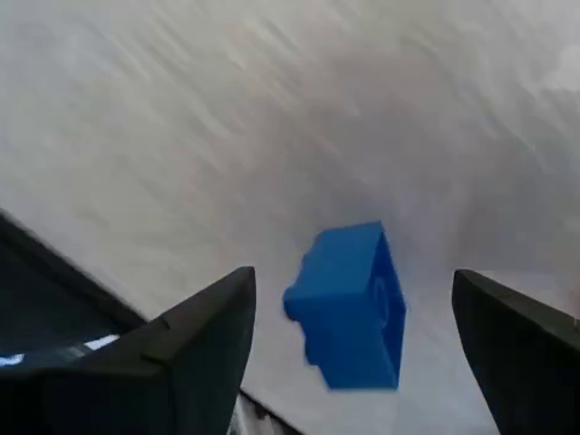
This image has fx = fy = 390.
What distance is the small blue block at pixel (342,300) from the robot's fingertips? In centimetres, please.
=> Approx. 2.3 cm.
